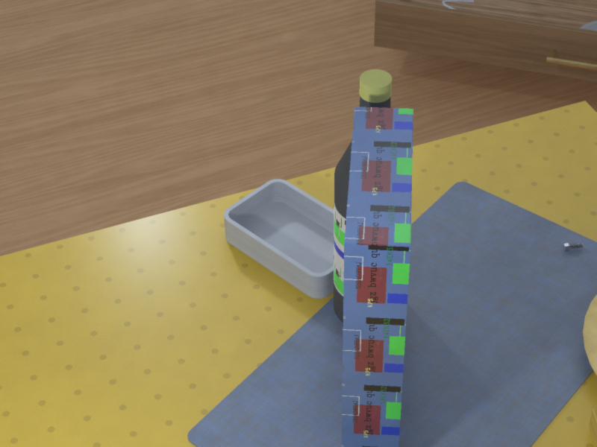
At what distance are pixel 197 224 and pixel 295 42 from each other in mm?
1456

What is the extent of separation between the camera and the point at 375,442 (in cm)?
121.2

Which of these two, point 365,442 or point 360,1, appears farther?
point 360,1

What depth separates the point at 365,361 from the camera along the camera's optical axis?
1.14 m

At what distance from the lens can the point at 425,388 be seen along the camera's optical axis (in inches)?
52.15

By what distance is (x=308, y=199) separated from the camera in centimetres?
149.9

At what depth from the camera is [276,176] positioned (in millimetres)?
2564

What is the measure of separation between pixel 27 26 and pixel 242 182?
76.1 centimetres

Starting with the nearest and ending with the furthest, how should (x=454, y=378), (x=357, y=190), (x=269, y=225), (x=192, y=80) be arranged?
1. (x=357, y=190)
2. (x=454, y=378)
3. (x=269, y=225)
4. (x=192, y=80)

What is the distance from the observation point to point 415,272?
1.45 metres

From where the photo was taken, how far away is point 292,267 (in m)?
1.42

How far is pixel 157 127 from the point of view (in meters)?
2.69

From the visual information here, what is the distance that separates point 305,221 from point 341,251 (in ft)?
0.62

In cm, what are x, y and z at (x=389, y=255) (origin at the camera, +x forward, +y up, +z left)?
(105.4, -2.6, -7.3)

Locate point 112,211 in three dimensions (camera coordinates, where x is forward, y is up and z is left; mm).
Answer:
(2490, 22, 356)

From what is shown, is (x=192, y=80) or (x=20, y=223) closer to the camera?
(x=20, y=223)

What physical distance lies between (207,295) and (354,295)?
376 mm

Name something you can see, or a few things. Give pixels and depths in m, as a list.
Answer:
- tray (286, 235): 1.497 m
